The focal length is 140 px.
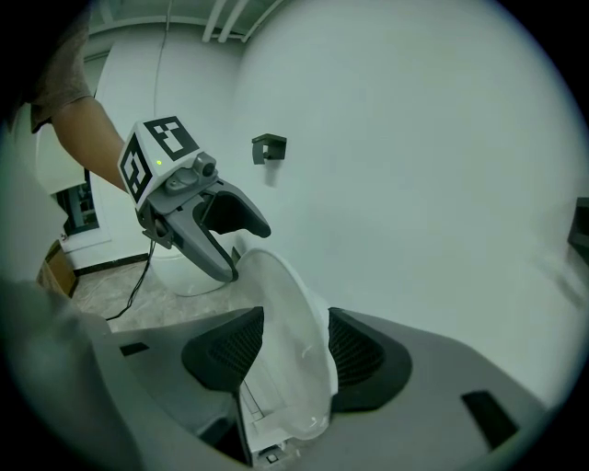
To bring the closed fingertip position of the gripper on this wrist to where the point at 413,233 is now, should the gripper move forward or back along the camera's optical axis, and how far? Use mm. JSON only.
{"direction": "forward", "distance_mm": 176}

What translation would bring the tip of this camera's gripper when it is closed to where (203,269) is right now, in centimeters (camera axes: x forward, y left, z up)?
(1.6, 8.5, 1.9)

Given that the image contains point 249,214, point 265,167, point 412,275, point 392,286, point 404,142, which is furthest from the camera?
point 265,167

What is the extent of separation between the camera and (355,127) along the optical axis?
0.335m

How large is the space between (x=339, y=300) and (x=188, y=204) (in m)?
0.555

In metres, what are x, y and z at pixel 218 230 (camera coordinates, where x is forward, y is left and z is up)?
(0.217, 0.130, 0.008)

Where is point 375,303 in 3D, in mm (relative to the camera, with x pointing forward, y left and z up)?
(385, -260, -219)

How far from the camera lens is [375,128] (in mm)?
295

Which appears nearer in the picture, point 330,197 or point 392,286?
point 392,286

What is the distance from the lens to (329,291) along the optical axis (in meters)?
0.536

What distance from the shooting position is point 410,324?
293mm

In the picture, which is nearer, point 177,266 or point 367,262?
point 367,262

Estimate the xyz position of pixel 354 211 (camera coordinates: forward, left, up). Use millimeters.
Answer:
(403, -182, 74)

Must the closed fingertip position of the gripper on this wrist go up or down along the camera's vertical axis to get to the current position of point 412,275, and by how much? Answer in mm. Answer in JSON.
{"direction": "down", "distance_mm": 53}

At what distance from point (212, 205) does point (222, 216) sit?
0.099ft

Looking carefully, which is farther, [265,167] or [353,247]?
[265,167]

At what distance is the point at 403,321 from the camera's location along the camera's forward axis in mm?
313

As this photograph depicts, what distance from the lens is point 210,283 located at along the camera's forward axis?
1.000m

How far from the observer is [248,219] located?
0.667 ft

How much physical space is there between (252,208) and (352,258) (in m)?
0.365

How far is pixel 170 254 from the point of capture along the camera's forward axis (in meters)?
0.736

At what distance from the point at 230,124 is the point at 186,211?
1.701 metres

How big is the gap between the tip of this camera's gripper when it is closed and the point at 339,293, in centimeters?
46.5

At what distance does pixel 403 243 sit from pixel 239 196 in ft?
1.269

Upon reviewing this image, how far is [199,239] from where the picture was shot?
11.4 cm

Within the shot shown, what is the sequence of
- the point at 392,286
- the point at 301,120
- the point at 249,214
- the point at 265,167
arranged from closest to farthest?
1. the point at 249,214
2. the point at 392,286
3. the point at 301,120
4. the point at 265,167

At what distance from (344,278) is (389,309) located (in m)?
0.183
